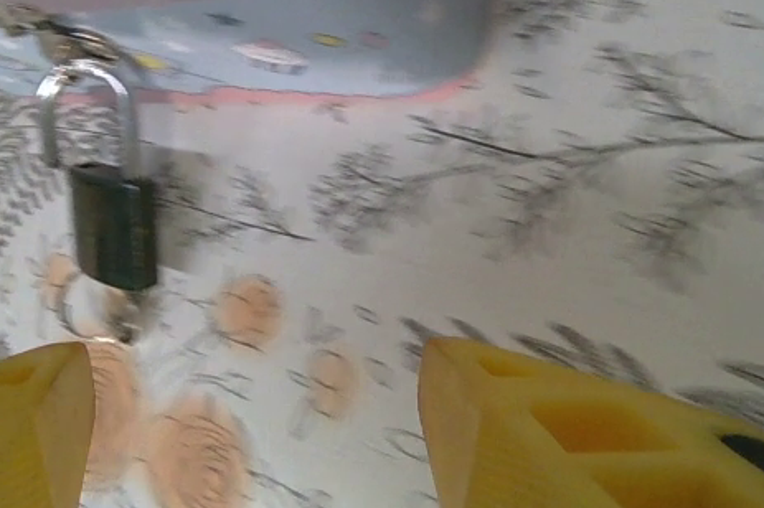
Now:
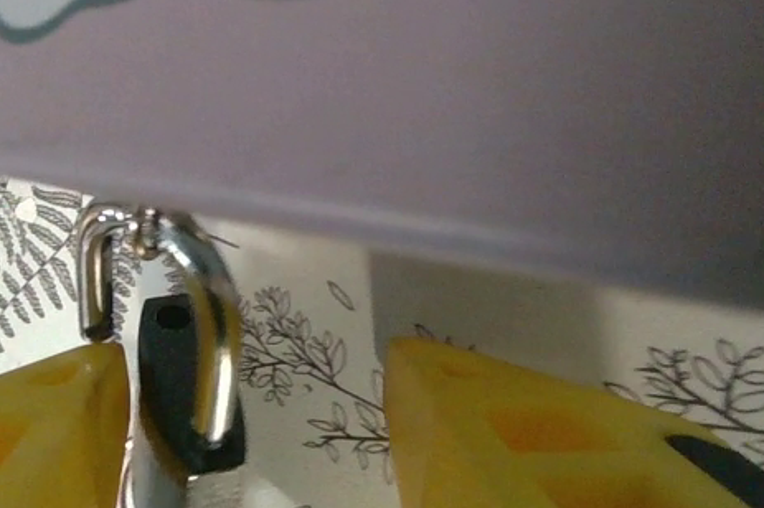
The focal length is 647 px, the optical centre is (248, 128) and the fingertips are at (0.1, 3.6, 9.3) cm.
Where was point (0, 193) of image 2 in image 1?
[21, 139]
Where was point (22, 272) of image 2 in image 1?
[29, 185]
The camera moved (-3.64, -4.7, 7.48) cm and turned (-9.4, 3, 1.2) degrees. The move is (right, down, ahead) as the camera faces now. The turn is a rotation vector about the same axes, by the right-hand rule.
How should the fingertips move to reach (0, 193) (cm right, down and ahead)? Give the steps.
Match in image 1: (21, 139)
Lens distortion: small
Without the rotation = (21, 139) rotated by (9.4, -3, -1.2) degrees = (-21, 37)
Disparity in y = 37 - 193 = -156 px
Pixels from centre = 37 - 128 = -91 px
Depth = (focal length * move down - pixels from centre * move ahead) / disparity = (647 * (-4.7) - (-91) * 7.48) / (-156) = (-3040.9 - (-680.68)) / (-156) = -2360.22 / (-156) = 15.1 cm
Right of the camera = (x - centre x) * depth / focal length = (0 - 248) * 15.1 / 647 = -5.8 cm
Down from the camera = (y - centre y) * depth / focal length = (193 - 128) * 15.1 / 647 = 1.5 cm
Offset = (right, down, depth) - fingertips = (-5.8, 1.5, 15.1) - (0.1, 3.6, 9.3) = (-5.9, -2.1, 5.8) cm
Between the fingers? no
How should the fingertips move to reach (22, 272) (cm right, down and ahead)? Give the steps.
Match in image 1: (29, 185)
Lens distortion: small
Without the rotation = (29, 185) rotated by (9.4, -3, -1.2) degrees = (-9, 84)
Disparity in y = 84 - 272 = -188 px
Pixels from centre = 84 - 128 = -44 px
Depth = (focal length * move down - pixels from centre * move ahead) / disparity = (647 * (-4.7) - (-44) * 7.48) / (-188) = (-3040.9 - (-329.12)) / (-188) = -2711.78 / (-188) = 14.4 cm
Right of the camera = (x - centre x) * depth / focal length = (22 - 248) * 14.4 / 647 = -5.0 cm
Down from the camera = (y - centre y) * depth / focal length = (272 - 128) * 14.4 / 647 = 3.2 cm
Offset = (right, down, depth) - fingertips = (-5.0, 3.2, 14.4) - (0.1, 3.6, 9.3) = (-5.1, -0.4, 5.1) cm
Between the fingers? no
